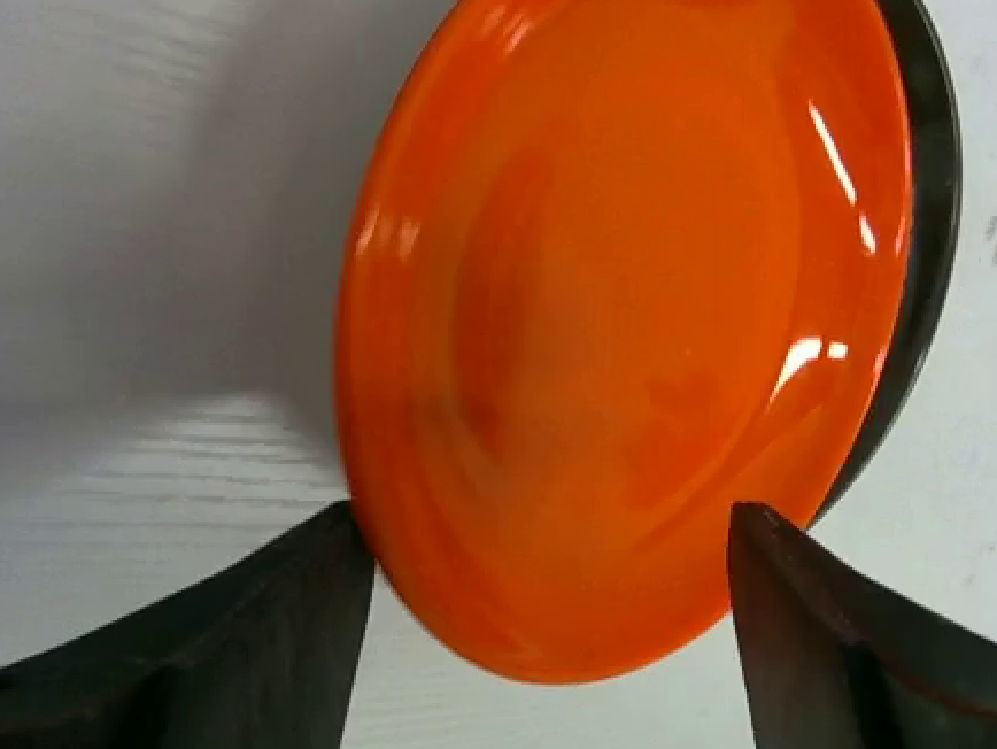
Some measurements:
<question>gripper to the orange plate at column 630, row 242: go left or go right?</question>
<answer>right</answer>
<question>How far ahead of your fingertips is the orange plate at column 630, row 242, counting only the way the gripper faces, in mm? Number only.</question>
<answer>60</answer>
